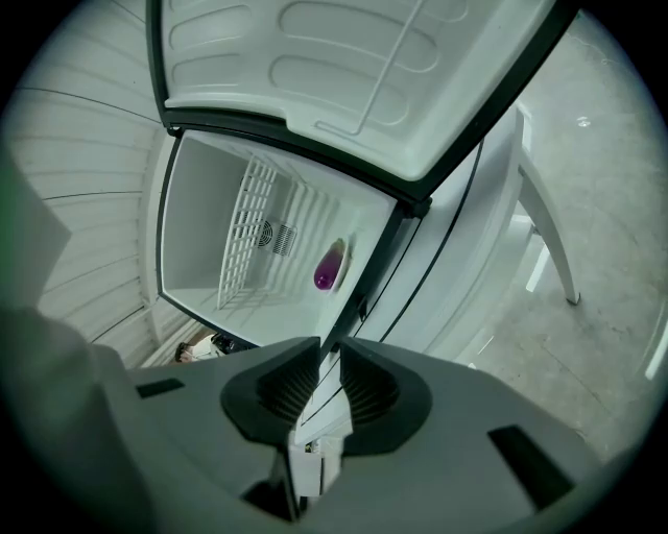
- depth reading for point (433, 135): 9.8 cm.
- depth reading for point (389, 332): 20.7 cm.
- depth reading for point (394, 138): 11.7 cm.
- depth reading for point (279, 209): 43.1 cm.
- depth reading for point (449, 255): 15.7 cm.
